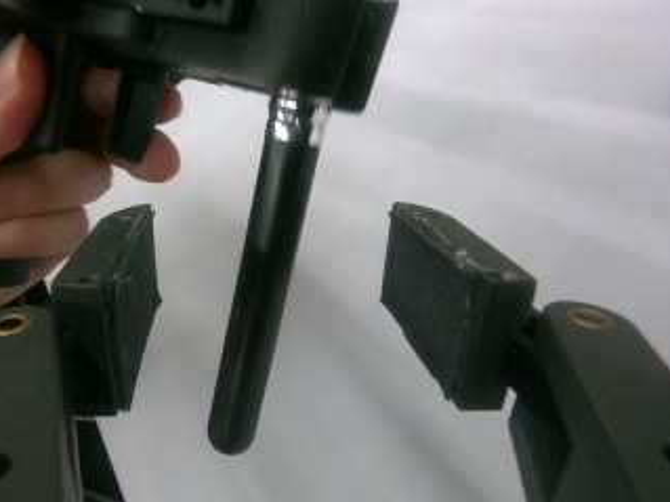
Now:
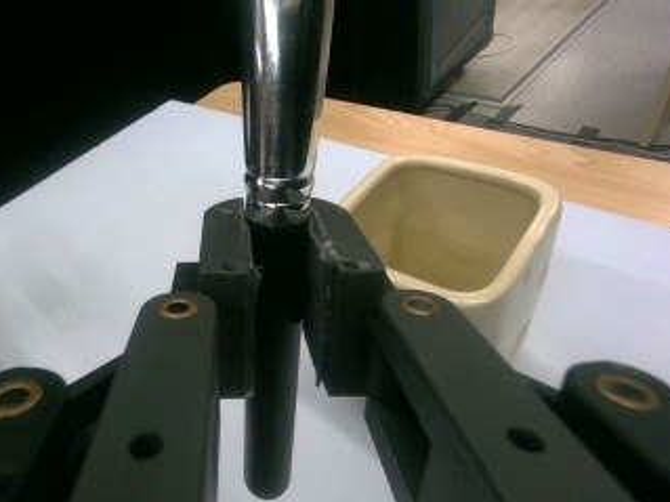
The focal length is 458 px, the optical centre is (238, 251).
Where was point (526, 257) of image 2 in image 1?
out of view
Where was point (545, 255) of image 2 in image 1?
out of view
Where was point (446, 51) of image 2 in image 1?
out of view
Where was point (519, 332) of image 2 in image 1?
out of view
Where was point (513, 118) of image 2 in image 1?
out of view
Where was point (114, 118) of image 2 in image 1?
out of view
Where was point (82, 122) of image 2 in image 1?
out of view
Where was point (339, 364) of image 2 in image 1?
on the gripper
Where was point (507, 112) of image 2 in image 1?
out of view
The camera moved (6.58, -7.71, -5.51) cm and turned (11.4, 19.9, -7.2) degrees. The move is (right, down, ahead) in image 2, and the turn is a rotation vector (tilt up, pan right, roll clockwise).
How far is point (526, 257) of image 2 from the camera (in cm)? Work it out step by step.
Match in image 1: out of view, so can't triangulate
Depth by eye ≈ 16.6 cm
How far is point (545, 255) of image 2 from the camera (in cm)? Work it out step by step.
Match in image 1: out of view, so can't triangulate
Depth by eye ≈ 18.4 cm
